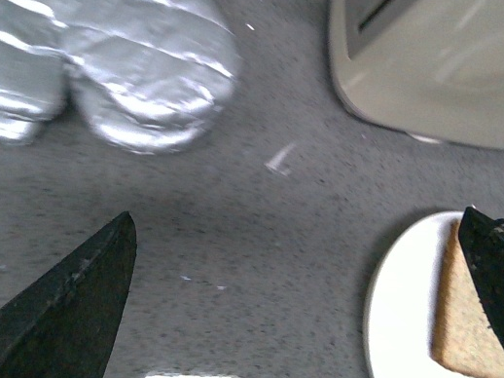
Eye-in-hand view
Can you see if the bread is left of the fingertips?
no

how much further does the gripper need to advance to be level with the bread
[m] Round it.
0.09

